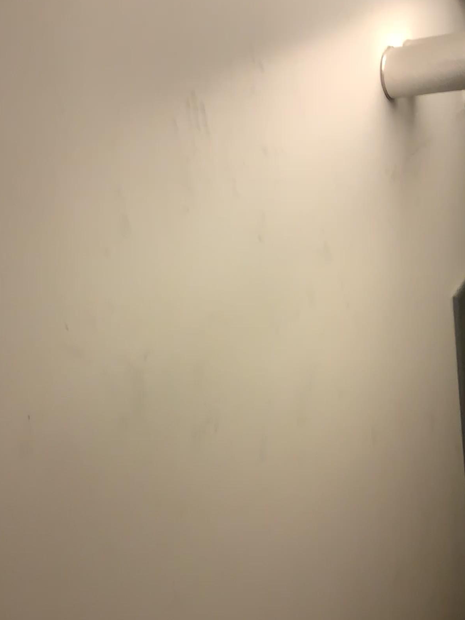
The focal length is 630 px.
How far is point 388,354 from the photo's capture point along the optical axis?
2051mm

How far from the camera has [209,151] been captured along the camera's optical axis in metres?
1.18

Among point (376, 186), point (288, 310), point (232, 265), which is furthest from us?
point (376, 186)

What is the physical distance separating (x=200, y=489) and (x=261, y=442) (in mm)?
234

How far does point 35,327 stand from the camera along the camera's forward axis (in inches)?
34.2

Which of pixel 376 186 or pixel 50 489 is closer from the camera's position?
pixel 50 489

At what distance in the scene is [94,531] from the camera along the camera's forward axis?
0.99m

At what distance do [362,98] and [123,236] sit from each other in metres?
1.04

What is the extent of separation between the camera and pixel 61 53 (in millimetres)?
872

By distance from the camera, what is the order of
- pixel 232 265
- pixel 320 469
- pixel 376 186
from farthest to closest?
pixel 376 186
pixel 320 469
pixel 232 265

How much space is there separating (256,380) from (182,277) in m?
0.35

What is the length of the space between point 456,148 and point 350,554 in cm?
166

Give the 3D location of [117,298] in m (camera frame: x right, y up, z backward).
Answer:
(-0.18, 0.02, -1.00)

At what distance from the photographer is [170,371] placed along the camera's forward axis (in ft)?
3.70

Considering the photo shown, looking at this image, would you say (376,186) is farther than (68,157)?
Yes

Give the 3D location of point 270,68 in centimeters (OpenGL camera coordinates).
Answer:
(8, 52, -135)

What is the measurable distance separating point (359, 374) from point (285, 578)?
0.61 m

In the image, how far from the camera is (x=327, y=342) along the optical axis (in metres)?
1.66

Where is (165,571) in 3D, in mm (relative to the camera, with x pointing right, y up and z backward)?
(-124, -482, -1150)

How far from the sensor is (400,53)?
6.17ft

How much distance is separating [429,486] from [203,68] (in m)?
2.04

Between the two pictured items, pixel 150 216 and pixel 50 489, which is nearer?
pixel 50 489

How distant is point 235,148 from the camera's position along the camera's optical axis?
1.25 m
